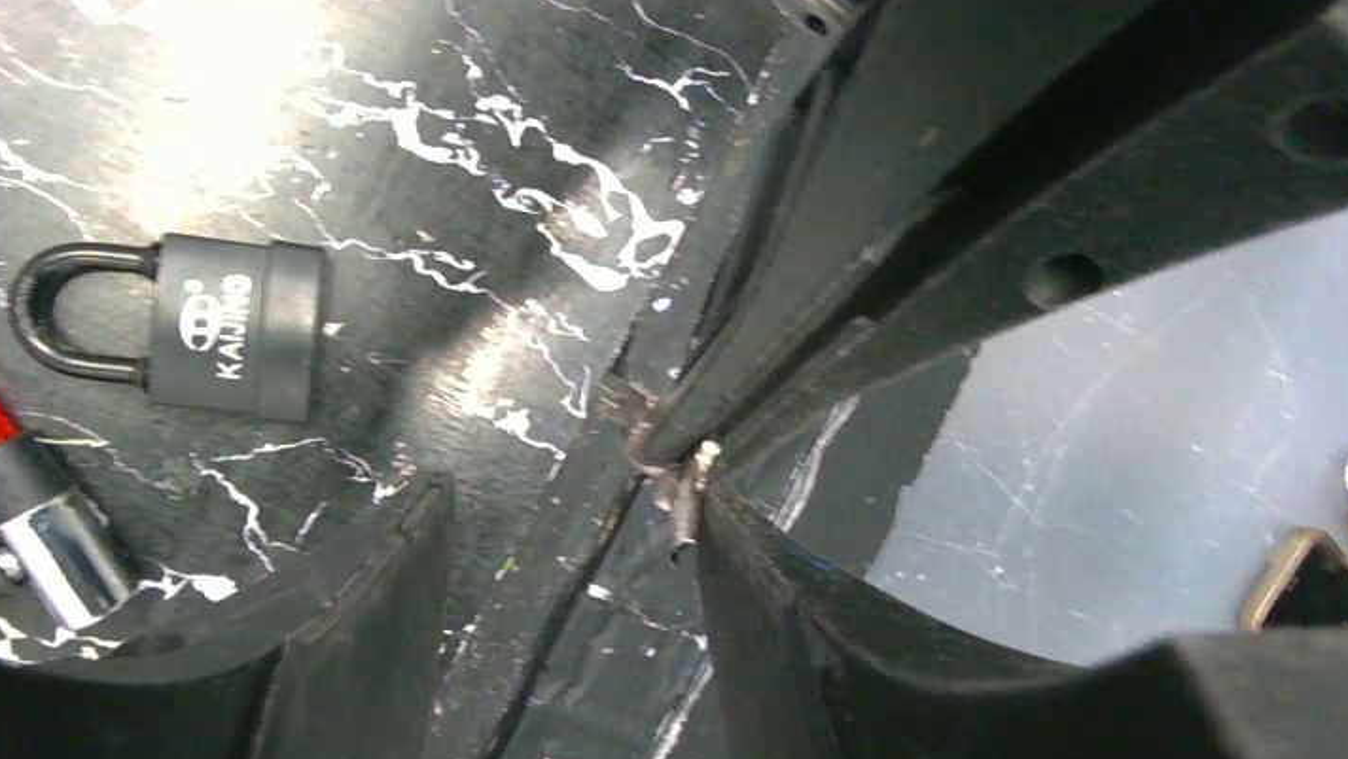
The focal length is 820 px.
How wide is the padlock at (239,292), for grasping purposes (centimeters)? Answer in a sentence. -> I'd estimate 5.0cm.
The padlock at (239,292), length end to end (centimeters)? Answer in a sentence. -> I make the padlock at (239,292) about 9.0cm.
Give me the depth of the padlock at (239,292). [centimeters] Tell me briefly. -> Looks like 24.5cm.
